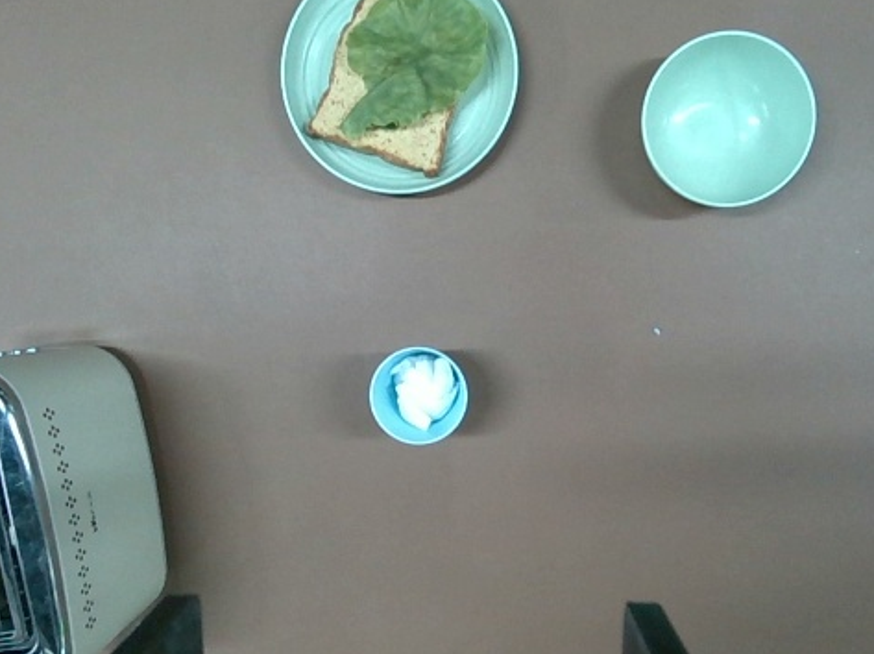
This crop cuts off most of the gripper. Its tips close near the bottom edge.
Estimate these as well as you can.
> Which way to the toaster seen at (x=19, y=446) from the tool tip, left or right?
Left.
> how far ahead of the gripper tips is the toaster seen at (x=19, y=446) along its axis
0.322 m.
